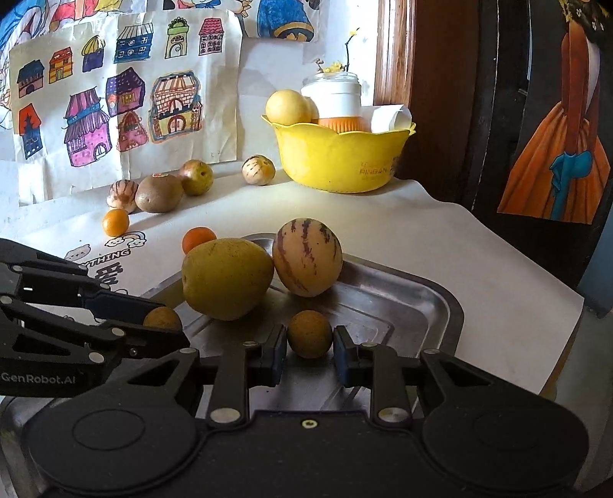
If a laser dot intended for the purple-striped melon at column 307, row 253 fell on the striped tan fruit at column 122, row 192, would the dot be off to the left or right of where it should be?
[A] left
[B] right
[A]
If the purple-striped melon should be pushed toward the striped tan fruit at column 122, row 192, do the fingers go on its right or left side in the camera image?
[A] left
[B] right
[B]
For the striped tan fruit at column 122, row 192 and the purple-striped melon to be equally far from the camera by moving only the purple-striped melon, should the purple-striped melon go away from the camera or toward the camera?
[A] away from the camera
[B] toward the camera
[A]
